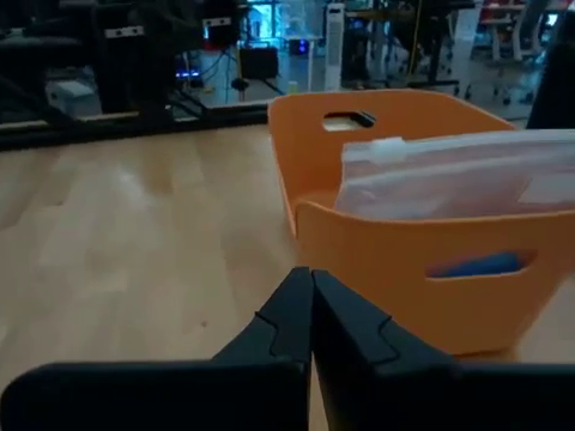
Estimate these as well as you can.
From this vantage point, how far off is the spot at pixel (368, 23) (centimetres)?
about 465.6 centimetres

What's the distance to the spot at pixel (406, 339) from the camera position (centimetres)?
about 6.7 centimetres

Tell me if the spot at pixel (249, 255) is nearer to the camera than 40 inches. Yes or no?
yes

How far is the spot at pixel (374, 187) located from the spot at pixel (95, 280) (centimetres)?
about 26.7 centimetres

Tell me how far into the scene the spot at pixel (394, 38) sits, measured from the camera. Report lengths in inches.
about 184.3 inches

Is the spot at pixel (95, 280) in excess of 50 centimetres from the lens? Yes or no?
no

